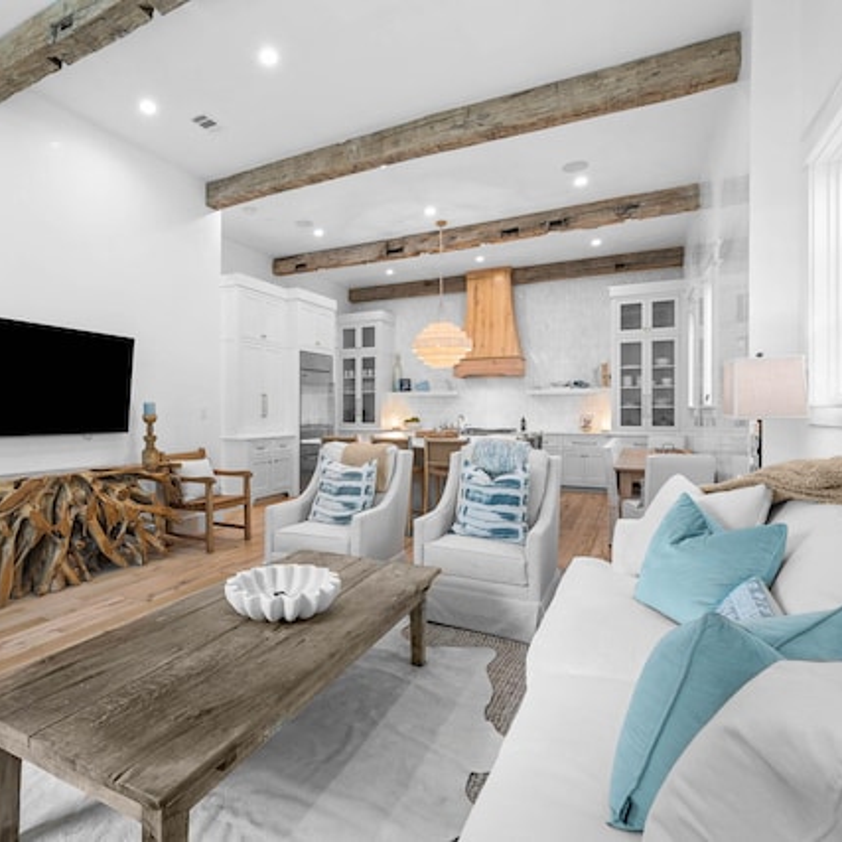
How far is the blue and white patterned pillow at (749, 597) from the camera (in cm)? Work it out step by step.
Edges: (715, 610), (782, 610)
Actual size ≈ 17.2 cm
Size in the image = 782 − 715 = 67 px
Focal length ≈ 580 px
Distance = focal length × actual size ÷ size in the image = 580 × 17.2 ÷ 67 = 148.9 cm
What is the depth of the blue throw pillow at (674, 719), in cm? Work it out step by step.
Edges: (761, 638), (610, 825)
Actual size ≈ 35.1 cm
Size in the image = √((761 − 610)² + (825 − 638)²) = 240 px
Distance = focal length × actual size ÷ size in the image = 580 × 35.1 ÷ 240 = 84.8 cm
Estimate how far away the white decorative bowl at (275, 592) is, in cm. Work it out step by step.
Edges: (223, 591), (340, 591)
Actual size ≈ 38.5 cm
Size in the image = 340 − 223 = 117 px
Distance = focal length × actual size ÷ size in the image = 580 × 38.5 ÷ 117 = 190.9 cm
